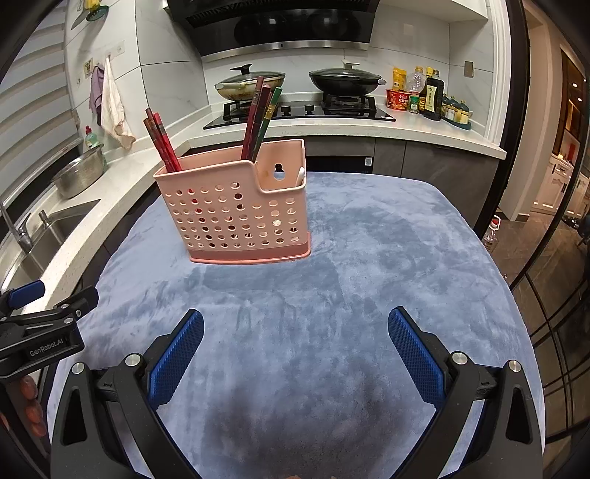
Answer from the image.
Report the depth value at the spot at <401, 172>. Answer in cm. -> 78.0 cm
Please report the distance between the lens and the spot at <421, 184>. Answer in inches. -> 18.1 in
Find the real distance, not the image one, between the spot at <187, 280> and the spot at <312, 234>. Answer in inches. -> 7.6 in
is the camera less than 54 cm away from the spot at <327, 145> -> no
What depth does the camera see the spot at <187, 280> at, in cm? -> 29.3 cm
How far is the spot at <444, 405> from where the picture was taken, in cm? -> 4.2 cm
